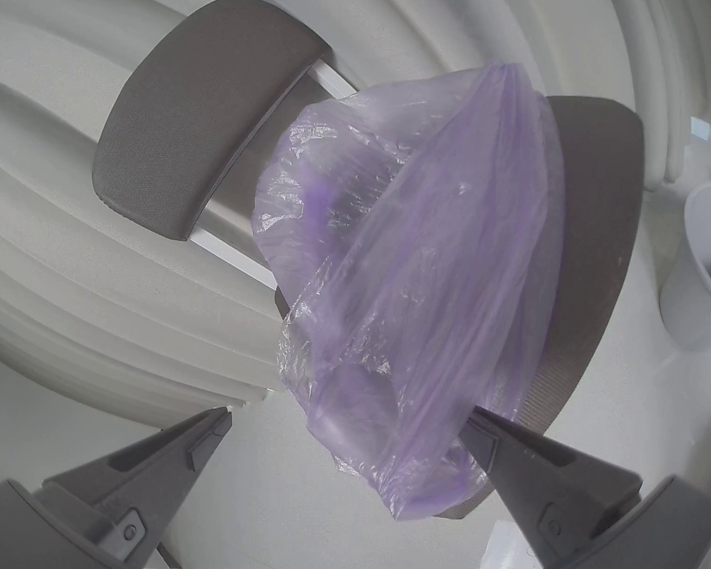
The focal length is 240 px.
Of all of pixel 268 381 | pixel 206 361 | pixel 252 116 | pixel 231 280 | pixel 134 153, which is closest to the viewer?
pixel 134 153

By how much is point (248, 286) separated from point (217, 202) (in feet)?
0.556

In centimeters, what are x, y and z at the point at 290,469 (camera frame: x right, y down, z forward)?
(-22.3, 65.8, 69.9)

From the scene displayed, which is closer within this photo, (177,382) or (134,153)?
(134,153)

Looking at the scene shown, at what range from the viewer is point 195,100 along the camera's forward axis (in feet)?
0.763

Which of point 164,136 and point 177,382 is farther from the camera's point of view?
point 177,382

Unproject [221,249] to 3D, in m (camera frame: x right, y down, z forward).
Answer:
(-0.207, -0.056, 0.337)

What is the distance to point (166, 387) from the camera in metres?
0.761

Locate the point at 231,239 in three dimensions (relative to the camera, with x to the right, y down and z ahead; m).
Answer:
(-0.203, -0.076, 0.364)

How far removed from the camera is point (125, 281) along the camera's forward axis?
377 mm

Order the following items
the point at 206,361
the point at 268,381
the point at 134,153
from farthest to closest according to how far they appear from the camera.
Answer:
the point at 268,381 > the point at 206,361 > the point at 134,153

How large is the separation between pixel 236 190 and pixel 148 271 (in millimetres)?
256

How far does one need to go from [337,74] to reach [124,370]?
1098mm

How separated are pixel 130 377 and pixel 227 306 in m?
0.656

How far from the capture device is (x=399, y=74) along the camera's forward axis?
273 millimetres

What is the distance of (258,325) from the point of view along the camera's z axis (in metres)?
0.604

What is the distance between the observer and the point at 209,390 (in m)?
0.805

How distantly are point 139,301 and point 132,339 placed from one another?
0.201 m

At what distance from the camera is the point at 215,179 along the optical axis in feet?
0.952

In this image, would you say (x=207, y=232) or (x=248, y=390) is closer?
(x=207, y=232)

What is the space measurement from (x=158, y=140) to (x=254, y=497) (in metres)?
1.187

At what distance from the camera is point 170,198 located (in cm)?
26.1

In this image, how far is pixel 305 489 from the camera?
62.0 cm
